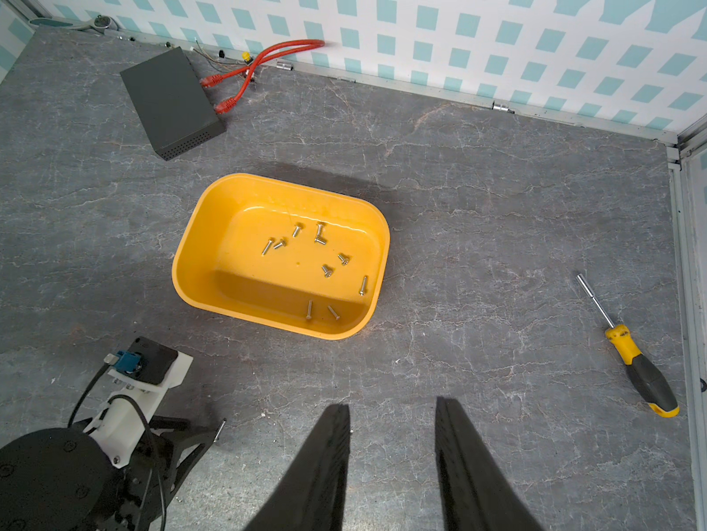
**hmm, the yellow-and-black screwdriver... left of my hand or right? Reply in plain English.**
right

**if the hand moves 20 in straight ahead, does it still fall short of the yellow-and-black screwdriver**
no

